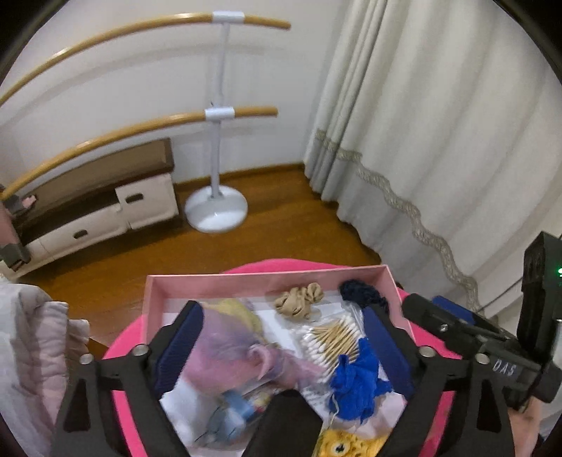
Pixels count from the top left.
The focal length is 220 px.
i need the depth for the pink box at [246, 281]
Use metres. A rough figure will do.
0.30 m

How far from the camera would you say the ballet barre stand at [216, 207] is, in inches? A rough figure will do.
52 in

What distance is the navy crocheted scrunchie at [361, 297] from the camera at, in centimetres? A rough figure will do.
33 cm

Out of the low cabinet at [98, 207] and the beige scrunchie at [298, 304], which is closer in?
the beige scrunchie

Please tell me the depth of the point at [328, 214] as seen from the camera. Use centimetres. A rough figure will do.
155 cm

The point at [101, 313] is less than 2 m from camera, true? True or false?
true

